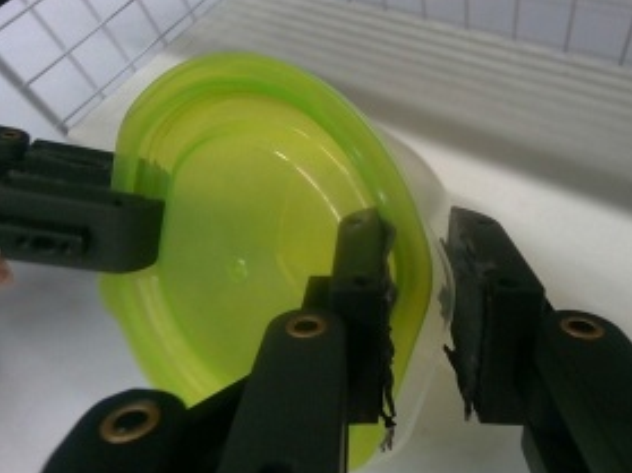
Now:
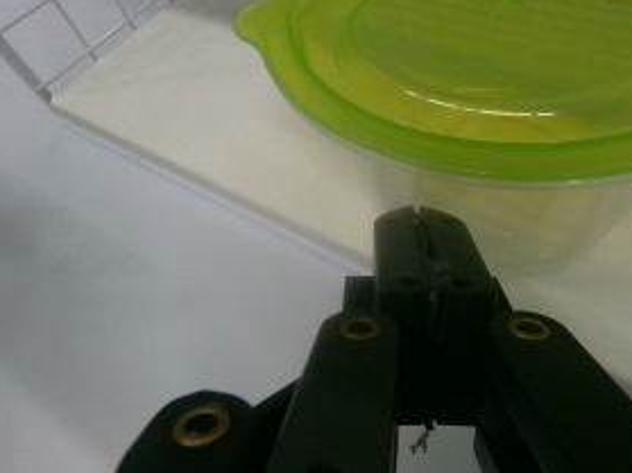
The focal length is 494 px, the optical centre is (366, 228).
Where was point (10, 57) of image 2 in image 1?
[34, 106]
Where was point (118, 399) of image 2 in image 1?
[116, 372]
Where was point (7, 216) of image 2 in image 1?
hidden
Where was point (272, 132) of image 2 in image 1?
hidden
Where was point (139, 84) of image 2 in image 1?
hidden
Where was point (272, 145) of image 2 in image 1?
hidden
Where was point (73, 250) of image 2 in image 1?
hidden
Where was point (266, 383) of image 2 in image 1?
hidden
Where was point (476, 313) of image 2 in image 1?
on the gripper
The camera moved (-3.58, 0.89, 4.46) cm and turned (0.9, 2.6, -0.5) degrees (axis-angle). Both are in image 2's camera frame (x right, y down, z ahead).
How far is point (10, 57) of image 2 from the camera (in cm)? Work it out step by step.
In image 1: (34, 106)
Lens distortion: small
Corrected for the turn = (34, 106) rotated by (-0.9, -2.6, 0.5) degrees = (3, 107)
Shift in y = 107 - 57 = 50 px
Pixels from centre = 107 - 228 = -121 px
Depth = (focal length * move down - pixels from centre * move ahead) / shift = (494 * 0.89 - (-121) * 4.46) / 50 = (439.66 - (-539.66)) / 50 = 979.32 / 50 = 19.6 cm
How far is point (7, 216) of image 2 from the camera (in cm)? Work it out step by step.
In image 1: hidden, so can't triangulate
Depth by eye ≈ 19.6 cm
